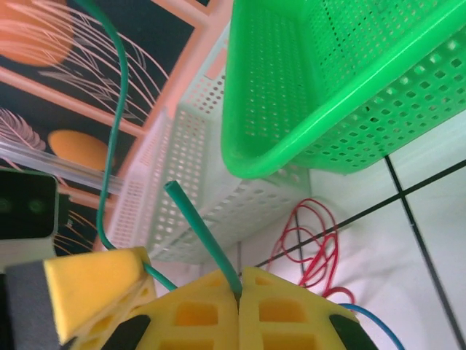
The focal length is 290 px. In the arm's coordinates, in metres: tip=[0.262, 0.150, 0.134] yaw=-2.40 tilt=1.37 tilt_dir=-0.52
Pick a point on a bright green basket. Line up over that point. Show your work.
Bright green basket: at (336, 82)
Spot straight below the gripper: (453, 337)
Error right in the image ~ 0.007 m (measured parallel to the ground, though from here the point appears left of the landing spot)
Error up in the image ~ 0.230 m
Image right, in the arm's axes = (cos(yaw), sin(yaw)) = (cos(-2.40), sin(-2.40)) = (-0.737, -0.675)
Image up, in the arm's axes = (-sin(yaw), cos(yaw)) = (0.675, -0.737)
Move = error right * image right + error up * image up = 0.007 * (-0.737, -0.675) + 0.230 * (0.675, -0.737) = (0.150, -0.174) m
New position = tip + move = (0.262, 0.150) + (0.150, -0.174) = (0.412, -0.024) m
Length of the move = sqrt(0.150**2 + (-0.174)**2) = 0.230 m
Lined up before the move (within 0.02 m)? 0.230 >= 0.02, so no
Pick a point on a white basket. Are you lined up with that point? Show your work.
White basket: at (180, 149)
Spot straight below the gripper: (453, 337)
Error right in the image ~ -0.271 m
Error up in the image ~ 0.351 m
Image right, in the arm's axes = (cos(yaw), sin(yaw)) = (cos(-2.40), sin(-2.40)) = (-0.737, -0.675)
Image up, in the arm's axes = (-sin(yaw), cos(yaw)) = (0.675, -0.737)
Move = error right * image right + error up * image up = -0.271 * (-0.737, -0.675) + 0.351 * (0.675, -0.737) = (0.437, -0.076) m
New position = tip + move = (0.262, 0.150) + (0.437, -0.076) = (0.699, 0.074) m
Length of the move = sqrt(0.437**2 + (-0.076)**2) = 0.444 m
Lined up (within 0.02 m)? 0.444 >= 0.02, so no
